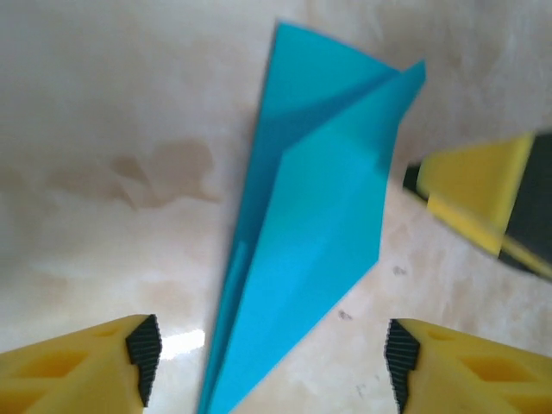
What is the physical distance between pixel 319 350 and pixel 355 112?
5.17 inches

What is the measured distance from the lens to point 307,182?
163 millimetres

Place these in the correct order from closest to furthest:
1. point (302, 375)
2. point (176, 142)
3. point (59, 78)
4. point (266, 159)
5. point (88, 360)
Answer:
point (88, 360), point (59, 78), point (176, 142), point (266, 159), point (302, 375)

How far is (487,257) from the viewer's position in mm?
292

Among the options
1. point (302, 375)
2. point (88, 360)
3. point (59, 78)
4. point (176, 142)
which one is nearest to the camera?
point (88, 360)

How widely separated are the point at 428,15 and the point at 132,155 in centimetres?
20.6

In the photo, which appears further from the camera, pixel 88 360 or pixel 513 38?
pixel 513 38

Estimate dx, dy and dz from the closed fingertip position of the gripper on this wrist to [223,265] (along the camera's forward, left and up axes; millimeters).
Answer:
(58, 22, 10)

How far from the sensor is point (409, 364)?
0.268 ft

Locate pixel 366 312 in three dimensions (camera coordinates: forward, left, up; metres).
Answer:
(0.209, -0.059, -0.063)

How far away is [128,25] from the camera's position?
12.2 cm

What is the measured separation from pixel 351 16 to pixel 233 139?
0.324 ft

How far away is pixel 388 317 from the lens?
0.222 meters

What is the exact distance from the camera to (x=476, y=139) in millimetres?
262

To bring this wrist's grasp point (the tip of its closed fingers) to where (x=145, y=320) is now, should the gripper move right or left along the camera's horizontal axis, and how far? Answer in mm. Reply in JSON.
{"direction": "left", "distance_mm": 33}

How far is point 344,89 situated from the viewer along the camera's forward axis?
181 mm

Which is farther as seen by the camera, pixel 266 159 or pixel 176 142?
pixel 266 159

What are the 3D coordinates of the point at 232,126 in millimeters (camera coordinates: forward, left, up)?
(148, 17, 36)

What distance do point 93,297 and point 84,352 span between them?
0.194 feet

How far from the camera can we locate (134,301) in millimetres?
132

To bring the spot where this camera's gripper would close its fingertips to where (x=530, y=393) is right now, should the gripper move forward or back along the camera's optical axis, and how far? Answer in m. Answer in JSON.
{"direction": "back", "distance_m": 0.036}

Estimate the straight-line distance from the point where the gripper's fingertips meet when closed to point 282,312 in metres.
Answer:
0.075

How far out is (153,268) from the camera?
13.5cm

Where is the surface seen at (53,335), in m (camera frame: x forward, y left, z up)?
(0.118, 0.076, -0.044)

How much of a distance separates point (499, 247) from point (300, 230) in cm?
10.3

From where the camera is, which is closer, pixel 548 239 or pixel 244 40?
pixel 548 239

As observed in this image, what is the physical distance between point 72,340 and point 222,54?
0.119m
